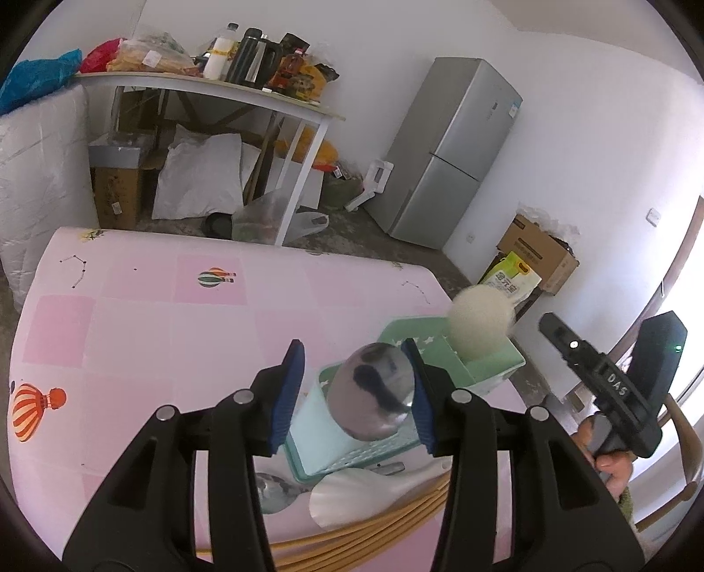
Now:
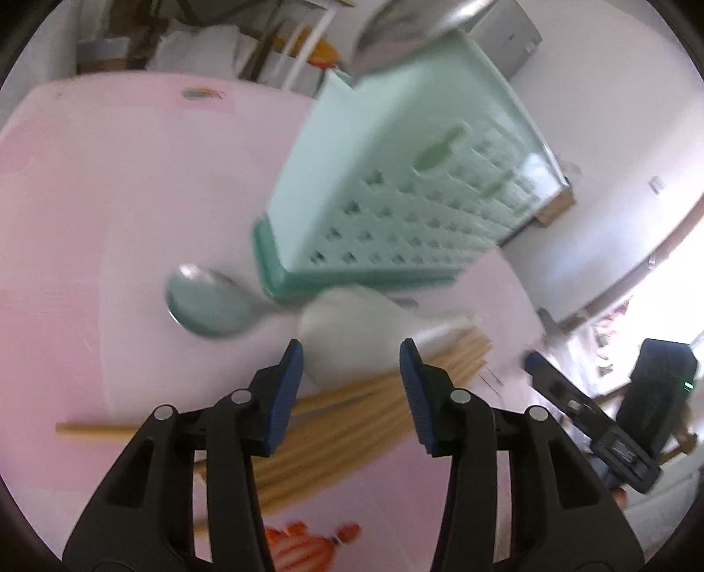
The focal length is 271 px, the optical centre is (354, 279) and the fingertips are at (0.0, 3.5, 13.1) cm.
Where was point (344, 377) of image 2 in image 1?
[343, 523]
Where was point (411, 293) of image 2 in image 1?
[401, 456]
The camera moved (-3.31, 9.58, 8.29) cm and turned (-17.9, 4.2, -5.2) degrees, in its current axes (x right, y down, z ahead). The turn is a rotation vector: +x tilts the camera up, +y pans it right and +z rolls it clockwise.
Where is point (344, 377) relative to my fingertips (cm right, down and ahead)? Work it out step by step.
In image 1: (343, 523)
Lens distortion: too large to triangulate
Estimated depth ≈ 13.5 cm
Right of the camera ≈ -0.5 cm
Down from the camera ≈ 5.1 cm
From the fingertips = (right, down, depth) - fingertips = (-0.5, 5.1, 13.5) - (0.0, 3.5, 13.1) = (-0.5, 1.6, 0.4) cm
Is that point where the fingertips would close? maybe
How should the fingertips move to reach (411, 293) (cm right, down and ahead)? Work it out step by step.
In image 1: (401, 456)
Lens distortion: too large to triangulate
Estimated depth ≈ 21.3 cm
Right of the camera = (x - centre x) × depth / focal length = (411 - 354) × 21.3 / 271 = 4.5 cm
Down from the camera = (y - centre y) × depth / focal length = (293 - 279) × 21.3 / 271 = 1.1 cm
From the fingertips = (right, down, depth) - fingertips = (4.5, 1.1, 21.3) - (0.0, 3.5, 13.1) = (4.5, -2.4, 8.2) cm
Is that point where the fingertips would close? no
